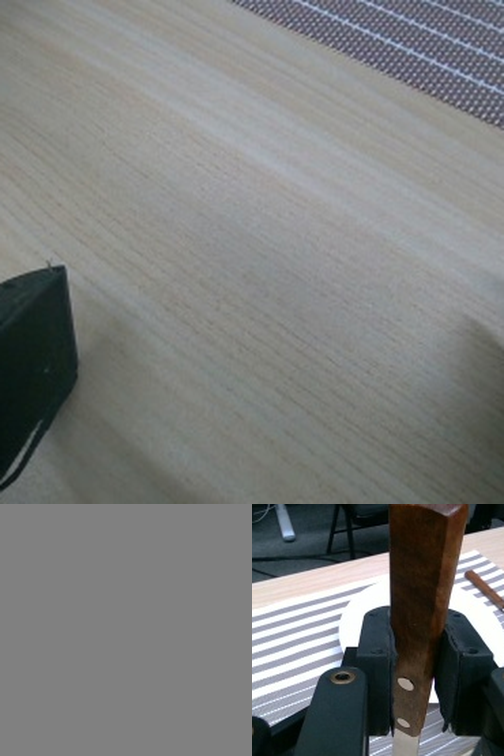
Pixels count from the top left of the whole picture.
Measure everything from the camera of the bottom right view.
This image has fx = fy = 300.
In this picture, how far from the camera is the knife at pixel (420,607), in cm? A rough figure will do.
It's about 8 centimeters away.

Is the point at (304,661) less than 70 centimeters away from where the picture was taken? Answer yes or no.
Yes.

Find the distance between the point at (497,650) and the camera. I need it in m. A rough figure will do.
The camera is 0.36 meters from the point at (497,650).

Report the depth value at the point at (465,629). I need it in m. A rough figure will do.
Its depth is about 0.09 meters.

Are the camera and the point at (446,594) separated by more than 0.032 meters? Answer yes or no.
Yes.

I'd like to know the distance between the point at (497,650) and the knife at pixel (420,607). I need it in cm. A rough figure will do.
My estimate is 31 centimeters.

